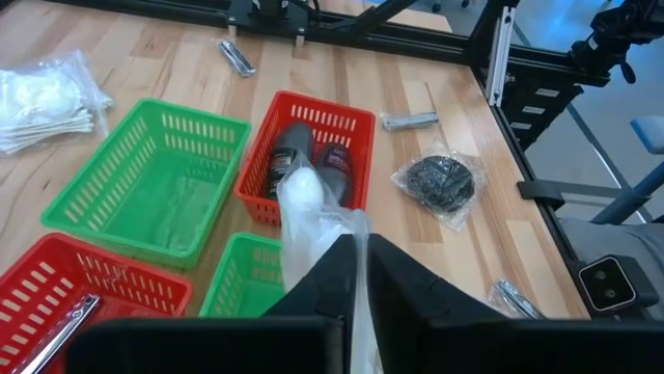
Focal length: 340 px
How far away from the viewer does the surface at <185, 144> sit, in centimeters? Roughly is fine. 36cm from the camera.
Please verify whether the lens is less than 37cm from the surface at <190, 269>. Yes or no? Yes.
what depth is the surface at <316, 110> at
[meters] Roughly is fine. About 0.38m from the camera.
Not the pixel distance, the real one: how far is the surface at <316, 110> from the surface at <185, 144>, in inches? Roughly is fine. approx 6in
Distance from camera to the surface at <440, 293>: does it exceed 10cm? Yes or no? No.
